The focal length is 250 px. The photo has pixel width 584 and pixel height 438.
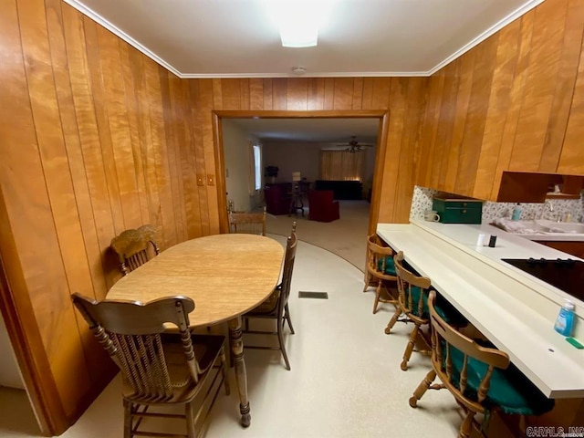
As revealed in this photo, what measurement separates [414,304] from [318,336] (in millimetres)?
822

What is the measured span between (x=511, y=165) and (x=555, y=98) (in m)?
0.36

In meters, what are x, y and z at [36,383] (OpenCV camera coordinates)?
(-1.28, 0.82, 1.23)

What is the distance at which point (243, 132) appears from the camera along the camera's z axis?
608 centimetres

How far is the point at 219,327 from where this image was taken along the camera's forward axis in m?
2.23

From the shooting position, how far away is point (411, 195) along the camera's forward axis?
8.67ft

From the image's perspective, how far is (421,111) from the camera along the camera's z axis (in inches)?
95.7

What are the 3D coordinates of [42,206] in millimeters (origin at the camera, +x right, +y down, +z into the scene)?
(-1248, -62, 1230)

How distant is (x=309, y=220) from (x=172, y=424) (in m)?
5.03

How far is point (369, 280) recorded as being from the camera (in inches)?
109

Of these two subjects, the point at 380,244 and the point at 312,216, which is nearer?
the point at 380,244

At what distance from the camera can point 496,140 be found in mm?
1522

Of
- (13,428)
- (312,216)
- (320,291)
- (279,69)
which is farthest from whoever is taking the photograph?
(312,216)

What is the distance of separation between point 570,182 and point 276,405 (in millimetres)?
2798

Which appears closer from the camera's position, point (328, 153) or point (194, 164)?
point (194, 164)

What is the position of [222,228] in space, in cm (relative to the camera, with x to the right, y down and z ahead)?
(-80, 11, 282)

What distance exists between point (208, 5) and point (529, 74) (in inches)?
70.0

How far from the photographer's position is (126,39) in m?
1.78

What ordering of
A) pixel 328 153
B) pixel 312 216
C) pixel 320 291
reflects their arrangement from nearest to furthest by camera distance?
pixel 320 291 → pixel 312 216 → pixel 328 153

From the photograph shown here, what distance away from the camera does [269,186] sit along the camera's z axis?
7.07m

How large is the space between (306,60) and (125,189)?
1791 mm

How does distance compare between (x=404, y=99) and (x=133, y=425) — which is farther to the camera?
(x=404, y=99)

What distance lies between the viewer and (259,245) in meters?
2.06
